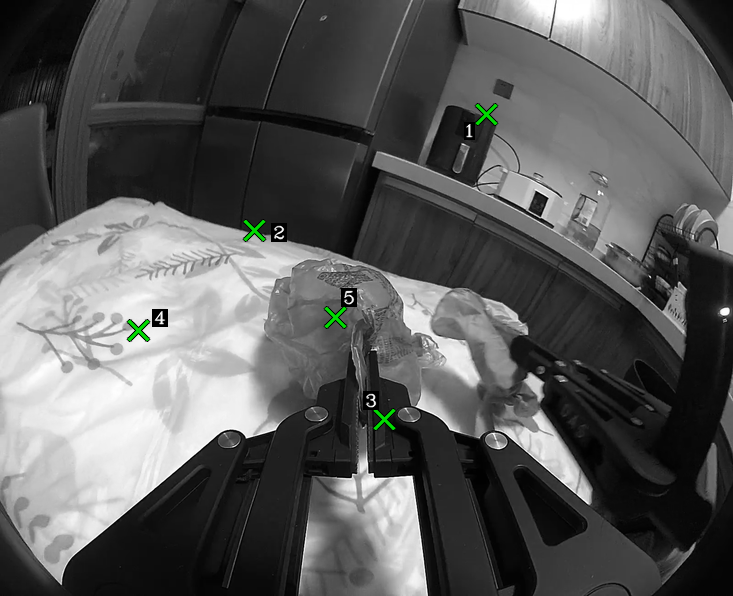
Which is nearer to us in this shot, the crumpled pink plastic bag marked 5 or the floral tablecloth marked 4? the crumpled pink plastic bag
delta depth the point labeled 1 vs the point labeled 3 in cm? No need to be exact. ~93cm
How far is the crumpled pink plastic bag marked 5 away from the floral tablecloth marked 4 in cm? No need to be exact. ~16cm
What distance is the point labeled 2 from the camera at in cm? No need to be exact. ~88cm
